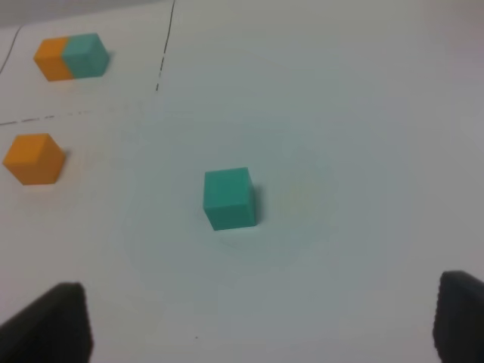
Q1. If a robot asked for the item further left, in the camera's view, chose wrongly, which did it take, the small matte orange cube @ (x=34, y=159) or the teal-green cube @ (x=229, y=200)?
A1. the teal-green cube

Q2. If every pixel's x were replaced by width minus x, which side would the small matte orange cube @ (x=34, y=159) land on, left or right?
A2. right

